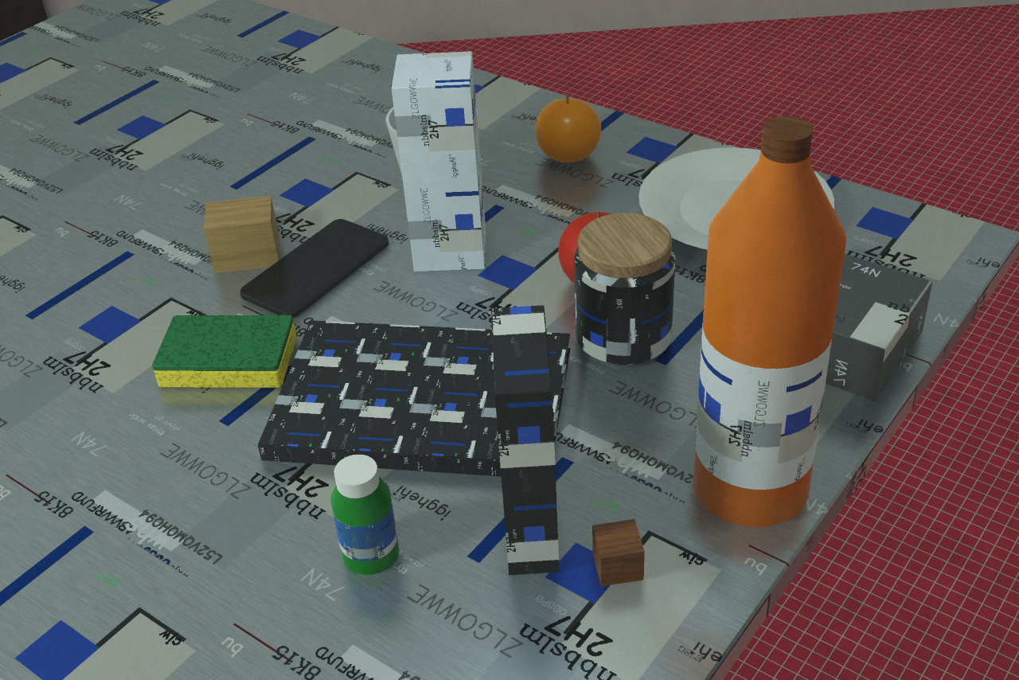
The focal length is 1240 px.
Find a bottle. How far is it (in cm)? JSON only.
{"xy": [364, 516], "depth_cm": 86.3}
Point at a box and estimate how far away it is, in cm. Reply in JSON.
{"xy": [440, 159], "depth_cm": 110.9}
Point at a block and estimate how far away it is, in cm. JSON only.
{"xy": [241, 234], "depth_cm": 118.0}
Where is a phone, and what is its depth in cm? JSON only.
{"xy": [314, 267], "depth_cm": 118.8}
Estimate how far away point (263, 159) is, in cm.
136.6
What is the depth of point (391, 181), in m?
1.317
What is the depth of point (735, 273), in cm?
78.6
